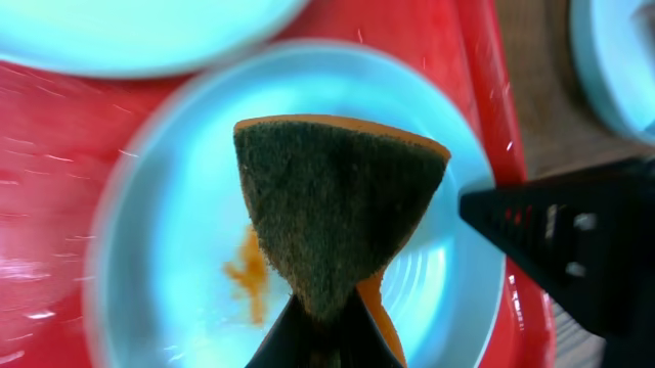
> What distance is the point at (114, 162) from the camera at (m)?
0.122 m
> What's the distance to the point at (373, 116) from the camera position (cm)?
16.6 cm
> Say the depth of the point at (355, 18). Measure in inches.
6.5 in
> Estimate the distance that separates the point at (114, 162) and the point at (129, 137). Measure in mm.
11 mm
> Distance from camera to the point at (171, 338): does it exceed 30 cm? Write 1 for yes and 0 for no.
0
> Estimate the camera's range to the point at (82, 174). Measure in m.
0.118 m
